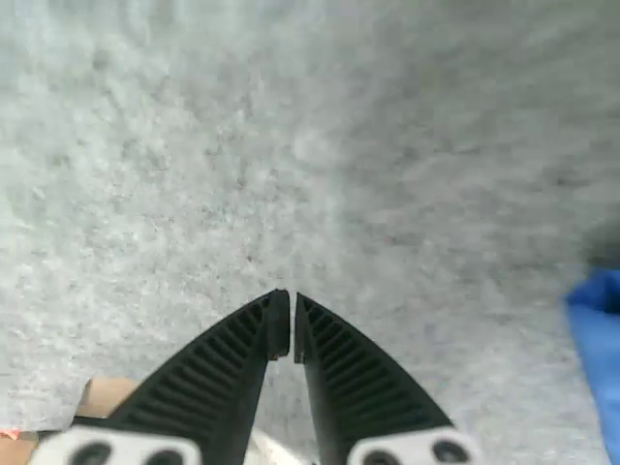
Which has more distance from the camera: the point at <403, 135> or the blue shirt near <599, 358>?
the blue shirt near <599, 358>
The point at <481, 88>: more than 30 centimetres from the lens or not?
no
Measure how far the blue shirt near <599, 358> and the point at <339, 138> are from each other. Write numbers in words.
twelve centimetres
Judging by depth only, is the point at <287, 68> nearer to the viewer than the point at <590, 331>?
yes
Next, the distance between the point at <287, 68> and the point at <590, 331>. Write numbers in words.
fourteen centimetres
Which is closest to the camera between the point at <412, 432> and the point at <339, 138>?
the point at <412, 432>
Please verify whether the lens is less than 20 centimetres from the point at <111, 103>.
yes
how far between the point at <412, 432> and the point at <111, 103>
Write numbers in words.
thirteen centimetres
